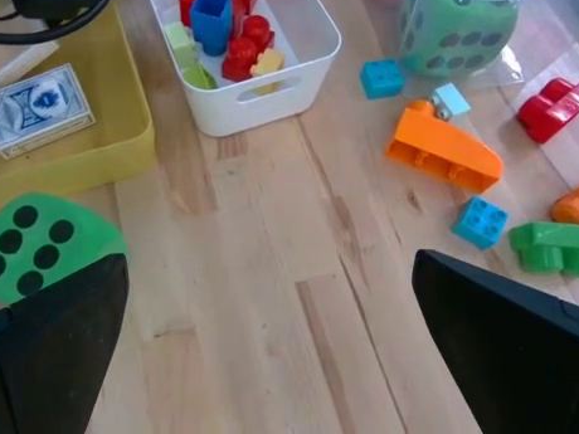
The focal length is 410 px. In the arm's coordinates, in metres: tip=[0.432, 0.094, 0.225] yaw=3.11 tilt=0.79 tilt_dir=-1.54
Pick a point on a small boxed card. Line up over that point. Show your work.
Small boxed card: at (35, 111)
Going straight down, the gripper lands at: (274, 350)
Gap right in the picture ≈ -0.217 m
Gap up in the picture ≈ 0.209 m
Picture right, in the arm's axes = (cos(yaw), sin(yaw)) = (cos(3.11), sin(3.11)) = (-1.000, 0.032)
Picture up, in the arm's axes = (-sin(yaw), cos(yaw)) = (-0.032, -1.000)
Move = gap right × picture right + gap up × picture up = -0.217 × (-1.000, 0.032) + 0.209 × (-0.032, -1.000) = (0.210, -0.216) m
Target = tip + move = (0.432, 0.094) + (0.210, -0.216) = (0.642, -0.122) m
Length of the move = √(0.210² + (-0.216)²) = 0.301 m
Lined up to begin with (within 0.02 m)? 0.301 ≥ 0.02, so no
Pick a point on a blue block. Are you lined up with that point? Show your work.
Blue block: at (477, 227)
Going straight down, the gripper lands at: (274, 350)
Gap right in the picture ≈ 0.172 m
Gap up in the picture ≈ 0.095 m
Picture right, in the arm's axes = (cos(yaw), sin(yaw)) = (cos(3.11), sin(3.11)) = (-1.000, 0.032)
Picture up, in the arm's axes = (-sin(yaw), cos(yaw)) = (-0.032, -1.000)
Move = gap right × picture right + gap up × picture up = 0.172 × (-1.000, 0.032) + 0.095 × (-0.032, -1.000) = (-0.175, -0.089) m
Target = tip + move = (0.432, 0.094) + (-0.175, -0.089) = (0.257, 0.005) m
Length of the move = √((-0.175)² + (-0.089)²) = 0.196 m
Lined up (within 0.02 m)? 0.196 ≥ 0.02, so no
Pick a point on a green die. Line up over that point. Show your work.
Green die: at (47, 238)
Going straight down, the gripper lands at: (274, 350)
Gap right in the picture ≈ -0.151 m
Gap up in the picture ≈ 0.064 m
Picture right, in the arm's axes = (cos(yaw), sin(yaw)) = (cos(3.11), sin(3.11)) = (-1.000, 0.032)
Picture up, in the arm's axes = (-sin(yaw), cos(yaw)) = (-0.032, -1.000)
Move = gap right × picture right + gap up × picture up = -0.151 × (-1.000, 0.032) + 0.064 × (-0.032, -1.000) = (0.149, -0.069) m
Target = tip + move = (0.432, 0.094) + (0.149, -0.069) = (0.581, 0.025) m
Length of the move = √(0.149² + (-0.069)²) = 0.164 m
Lined up to begin with (within 0.02 m)? 0.164 ≥ 0.02, so no
